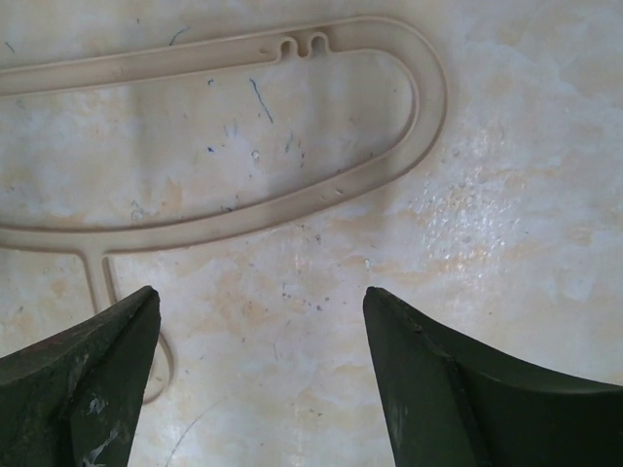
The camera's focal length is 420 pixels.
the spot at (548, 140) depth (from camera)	8 in.
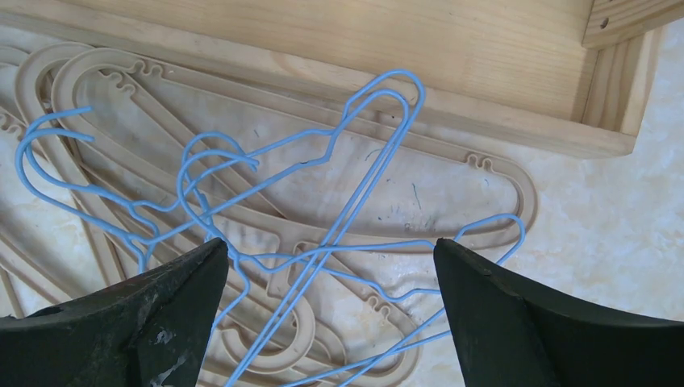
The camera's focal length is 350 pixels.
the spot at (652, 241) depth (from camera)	13 in.
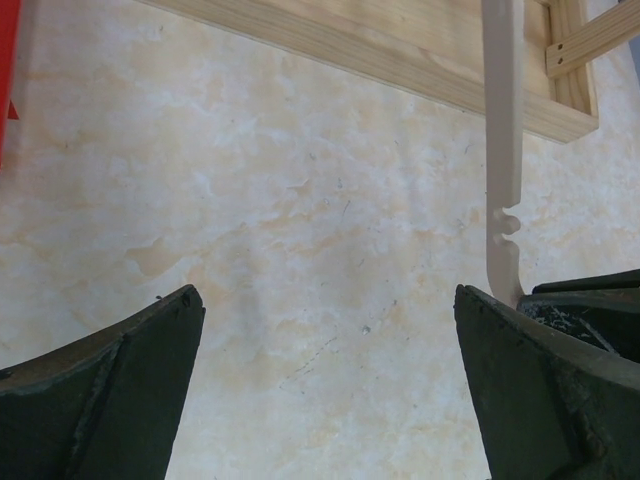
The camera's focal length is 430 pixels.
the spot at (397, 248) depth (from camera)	18 in.
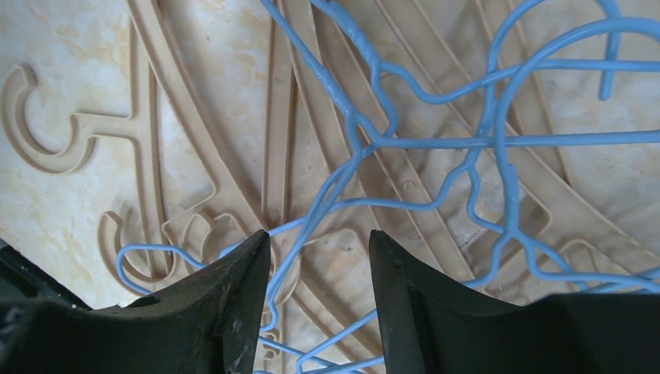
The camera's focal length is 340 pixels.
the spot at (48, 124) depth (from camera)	10 in.
